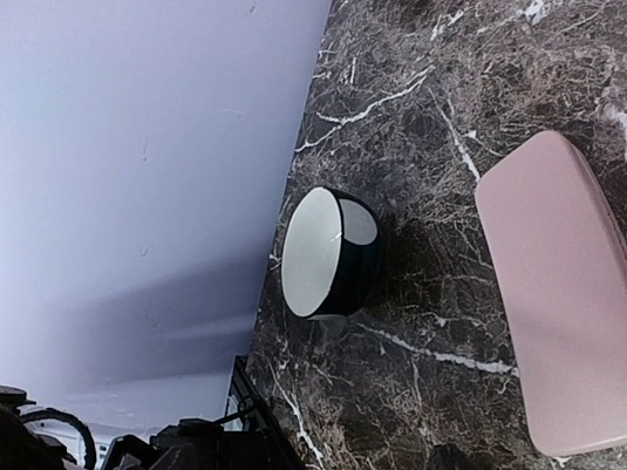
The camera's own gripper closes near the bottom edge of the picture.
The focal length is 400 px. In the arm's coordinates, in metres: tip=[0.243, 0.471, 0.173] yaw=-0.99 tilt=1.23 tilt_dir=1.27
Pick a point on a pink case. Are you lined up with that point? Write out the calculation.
Pink case: at (594, 376)
Spot straight below the gripper: (561, 423)
Offset right in the image ~ 0.020 m
Offset up in the image ~ 0.019 m
Image right, in the arm's axes = (cos(yaw), sin(yaw)) = (cos(-0.99), sin(-0.99)) = (0.549, -0.836)
Image up, in the arm's axes = (-sin(yaw), cos(yaw)) = (0.836, 0.549)
Move = offset right * image right + offset up * image up = 0.020 * (0.549, -0.836) + 0.019 * (0.836, 0.549) = (0.027, -0.006) m
Target = tip + move = (0.243, 0.471) + (0.027, -0.006) = (0.270, 0.465) m
Distance to move = sqrt(0.027**2 + (-0.006)**2) = 0.028 m
Lined up (within 0.02 m)? 0.028 >= 0.02, so no
